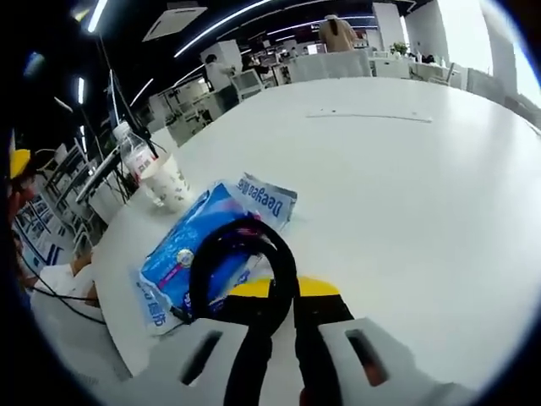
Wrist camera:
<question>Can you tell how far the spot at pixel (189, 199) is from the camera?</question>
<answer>About 27.4 centimetres.</answer>
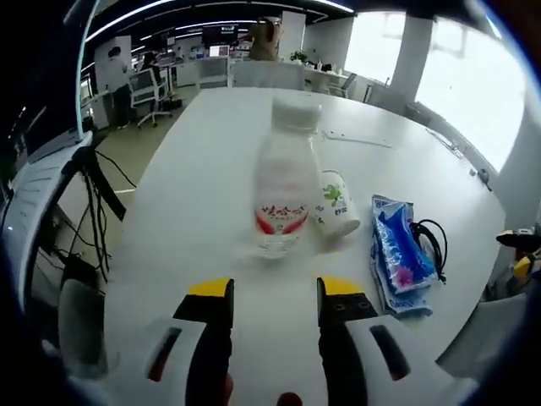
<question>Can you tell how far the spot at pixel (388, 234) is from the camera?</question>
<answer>About 22.2 centimetres.</answer>
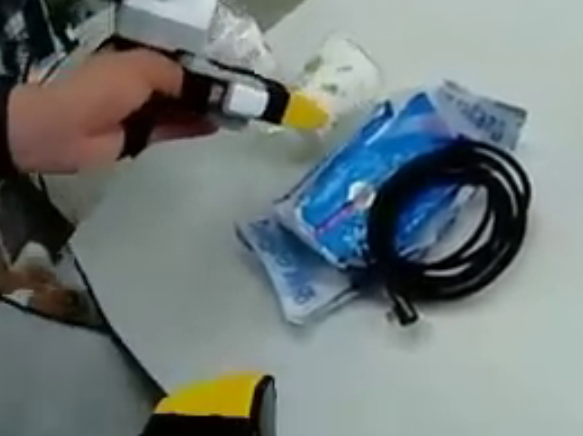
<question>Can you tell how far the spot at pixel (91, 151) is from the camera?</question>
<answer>About 30.5 centimetres.</answer>
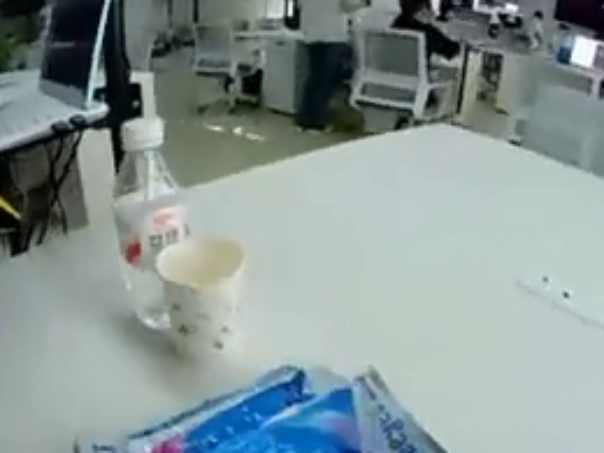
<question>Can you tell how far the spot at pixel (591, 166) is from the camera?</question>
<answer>About 104.3 centimetres.</answer>
